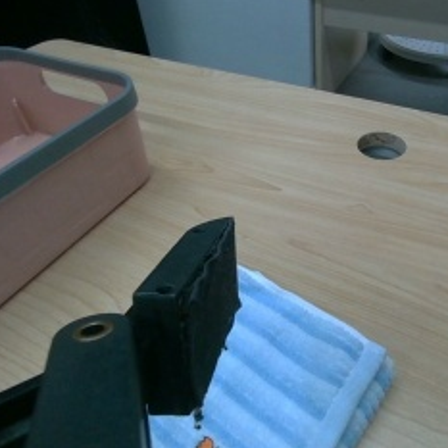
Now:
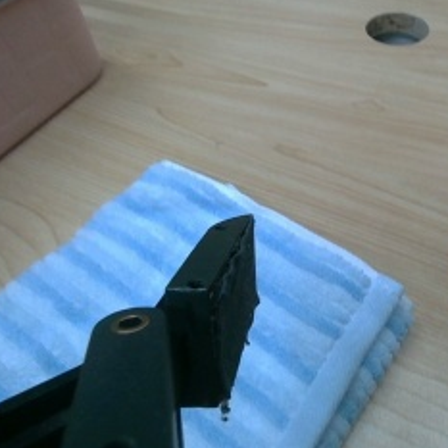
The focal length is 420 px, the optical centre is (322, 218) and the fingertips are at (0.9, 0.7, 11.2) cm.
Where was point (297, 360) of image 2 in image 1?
[311, 403]
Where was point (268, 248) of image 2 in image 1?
[288, 322]
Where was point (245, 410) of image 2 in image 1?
[274, 440]
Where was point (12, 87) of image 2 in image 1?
[90, 192]
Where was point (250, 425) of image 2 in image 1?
out of view
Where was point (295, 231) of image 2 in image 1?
[308, 308]
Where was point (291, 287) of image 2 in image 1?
[306, 350]
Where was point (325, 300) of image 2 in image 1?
[331, 360]
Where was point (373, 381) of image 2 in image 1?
[366, 420]
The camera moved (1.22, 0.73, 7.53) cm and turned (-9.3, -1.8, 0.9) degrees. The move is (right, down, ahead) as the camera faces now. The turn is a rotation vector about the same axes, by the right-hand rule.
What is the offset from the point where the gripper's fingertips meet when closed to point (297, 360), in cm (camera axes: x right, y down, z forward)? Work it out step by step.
Match in image 1: (311, 403)
Lens distortion: small
Without the rotation = (311, 403) rotated by (9.3, 1.8, -0.9) degrees = (327, 326)
Parallax in y = 326 − 360 = -34 px
Pixels from centre = 326 − 218 = 108 px
Depth = (focal length × move down − pixels from centre × move ahead) ÷ parallax = (420 × 0.73 − 108 × 7.53) ÷ (-34) = (306.6 − 813.24) ÷ (-34) = -506.64 ÷ (-34) = 14.9 cm
Right of the camera = (x − centre x) × depth ÷ focal length = (297 − 322) × 14.9 ÷ 420 = -0.9 cm
Down from the camera = (y − centre y) × depth ÷ focal length = (360 − 218) × 14.9 ÷ 420 = 5.0 cm
Offset = (right, down, depth) − fingertips = (-0.9, 5.0, 14.9) − (0.9, 0.7, 11.2) = (-1.8, 4.3, 3.7) cm
Would the fingertips close on that exact spot? no
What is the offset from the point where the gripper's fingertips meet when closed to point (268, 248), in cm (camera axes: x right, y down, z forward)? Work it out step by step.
Match in image 1: (288, 322)
Lens distortion: small
Without the rotation = (288, 322) rotated by (9.3, 1.8, -0.9) degrees = (303, 252)
Parallax in x = 303 − 268 = 35 px
Pixels from centre = 303 − 322 = -19 px
Depth = (focal length × move right − pixels from centre × move ahead) ÷ parallax = (420 × 1.22 − (-19) × 7.53) ÷ 35 = (512.4 − (-143.07)) ÷ 35 = 655.47 ÷ 35 = 18.7 cm
Right of the camera = (x − centre x) × depth ÷ focal length = (268 − 322) × 18.7 ÷ 420 = -2.4 cm
Down from the camera = (y − centre y) × depth ÷ focal length = (248 − 218) × 18.7 ÷ 420 = 1.3 cm
Offset = (right, down, depth) − fingertips = (-2.4, 1.3, 18.7) − (0.9, 0.7, 11.2) = (-3.3, 0.6, 7.5) cm
Would the fingertips close on that exact spot? no
